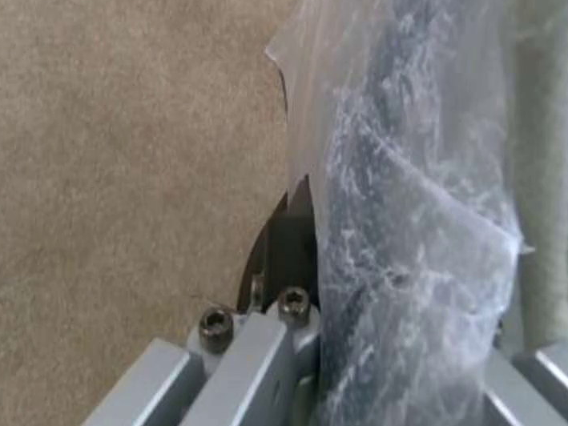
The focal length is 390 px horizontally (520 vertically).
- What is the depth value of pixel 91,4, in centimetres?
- Roughly 47 centimetres from the viewpoint.
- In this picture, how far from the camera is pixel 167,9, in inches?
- It's roughly 20 inches from the lens.
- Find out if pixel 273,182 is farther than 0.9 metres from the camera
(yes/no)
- no
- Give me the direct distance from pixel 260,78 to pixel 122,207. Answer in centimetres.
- ~21 centimetres
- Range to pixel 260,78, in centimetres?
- About 50 centimetres from the camera.
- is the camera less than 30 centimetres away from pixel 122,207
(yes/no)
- no
